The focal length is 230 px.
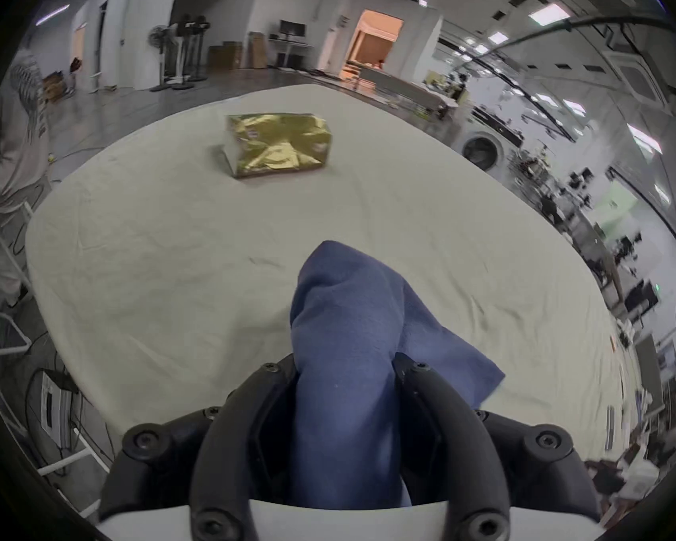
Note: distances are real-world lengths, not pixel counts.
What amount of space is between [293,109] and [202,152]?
343 millimetres

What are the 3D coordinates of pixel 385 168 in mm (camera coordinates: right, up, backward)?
(97, 212, -429)

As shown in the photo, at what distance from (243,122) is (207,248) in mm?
199

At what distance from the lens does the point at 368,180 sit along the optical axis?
0.377m

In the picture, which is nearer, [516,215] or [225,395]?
[225,395]

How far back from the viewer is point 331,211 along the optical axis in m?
0.298

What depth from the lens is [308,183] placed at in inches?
12.56

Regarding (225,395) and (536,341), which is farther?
(536,341)

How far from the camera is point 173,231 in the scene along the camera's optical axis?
21.0 centimetres

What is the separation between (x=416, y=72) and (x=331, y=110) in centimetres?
643.6

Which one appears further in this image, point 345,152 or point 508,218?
point 508,218

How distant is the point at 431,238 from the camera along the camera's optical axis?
334 millimetres

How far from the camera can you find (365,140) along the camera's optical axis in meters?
0.498

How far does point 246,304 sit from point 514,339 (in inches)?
14.37

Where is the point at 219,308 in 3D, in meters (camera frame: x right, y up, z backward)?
(-0.107, -0.036, -0.185)

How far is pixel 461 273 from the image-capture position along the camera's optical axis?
1.011ft

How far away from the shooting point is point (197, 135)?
326 millimetres

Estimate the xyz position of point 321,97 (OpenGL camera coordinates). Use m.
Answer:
(-0.069, 0.640, -0.674)

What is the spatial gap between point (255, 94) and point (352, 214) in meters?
0.592

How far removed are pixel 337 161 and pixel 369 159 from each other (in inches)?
3.51

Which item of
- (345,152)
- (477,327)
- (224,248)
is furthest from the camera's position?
(345,152)

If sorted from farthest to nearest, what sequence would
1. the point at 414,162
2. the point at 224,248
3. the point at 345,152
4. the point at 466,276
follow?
the point at 414,162 → the point at 345,152 → the point at 466,276 → the point at 224,248

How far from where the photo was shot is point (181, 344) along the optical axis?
0.158m
